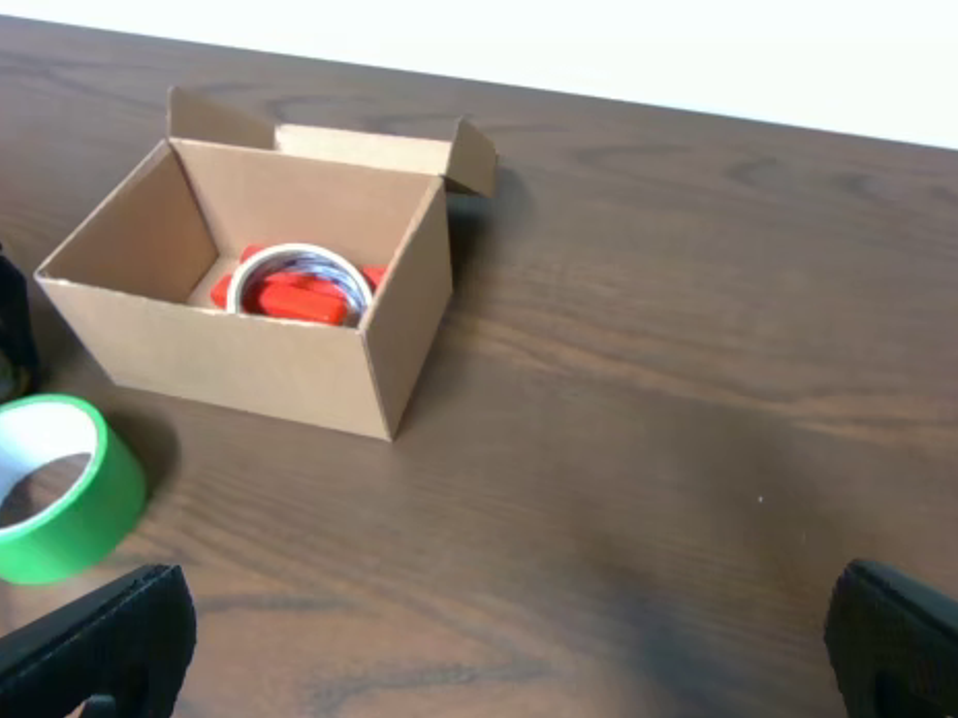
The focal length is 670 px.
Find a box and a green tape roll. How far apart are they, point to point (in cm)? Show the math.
Box: at (244, 182), depth: about 43.8 cm
Green tape roll: at (46, 426), depth: about 37.4 cm
Offset in the image plane: about 17.8 cm
Depth offset = 43.8 - 37.4 = 6.4 cm
Distance = sqrt(offset in the image plane^2 + depth offset^2) = sqrt(17.8^2 + 6.4^2) = 18.9 cm
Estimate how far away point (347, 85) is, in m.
0.675
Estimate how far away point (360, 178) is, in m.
0.413
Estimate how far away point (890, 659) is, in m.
0.076
